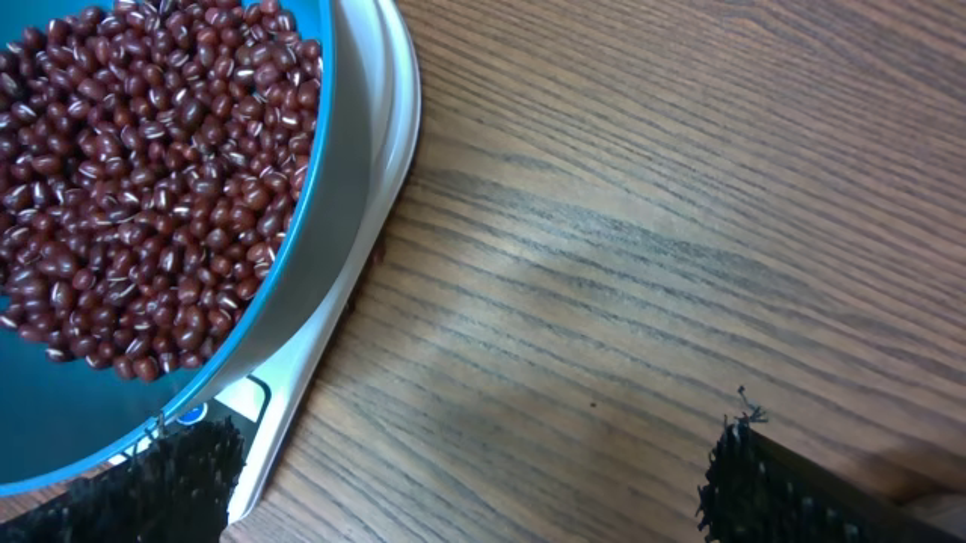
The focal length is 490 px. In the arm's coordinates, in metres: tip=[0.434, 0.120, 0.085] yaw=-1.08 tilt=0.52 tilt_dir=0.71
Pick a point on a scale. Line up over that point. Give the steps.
Scale: at (260, 400)
Spot straight below the gripper: (509, 380)
Gap right in the picture ≈ -0.089 m
Gap up in the picture ≈ -0.007 m
Picture right, in the arm's axes = (cos(yaw), sin(yaw)) = (cos(-1.08), sin(-1.08)) = (0.471, -0.882)
Picture up, in the arm's axes = (-sin(yaw), cos(yaw)) = (0.882, 0.471)
Move = gap right * picture right + gap up * picture up = -0.089 * (0.471, -0.882) + (-0.007) * (0.882, 0.471) = (-0.048, 0.075) m
Target = tip + move = (0.434, 0.120) + (-0.048, 0.075) = (0.386, 0.195) m
Distance to move = sqrt((-0.048)^2 + 0.075^2) = 0.089 m
Lined up to begin with (within 0.02 m)? 0.089 >= 0.02, so no
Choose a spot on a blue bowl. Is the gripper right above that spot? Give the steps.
Blue bowl: at (79, 414)
Spot straight below the gripper: (509, 380)
Gap right in the picture ≈ -0.115 m
Gap up in the picture ≈ -0.003 m
Picture right, in the arm's axes = (cos(yaw), sin(yaw)) = (cos(-1.08), sin(-1.08)) = (0.471, -0.882)
Picture up, in the arm's axes = (-sin(yaw), cos(yaw)) = (0.882, 0.471)
Move = gap right * picture right + gap up * picture up = -0.115 * (0.471, -0.882) + (-0.003) * (0.882, 0.471) = (-0.057, 0.100) m
Target = tip + move = (0.434, 0.120) + (-0.057, 0.100) = (0.377, 0.220) m
Distance to move = sqrt((-0.057)^2 + 0.100^2) = 0.115 m
Lined up (within 0.02 m)? 0.115 >= 0.02, so no
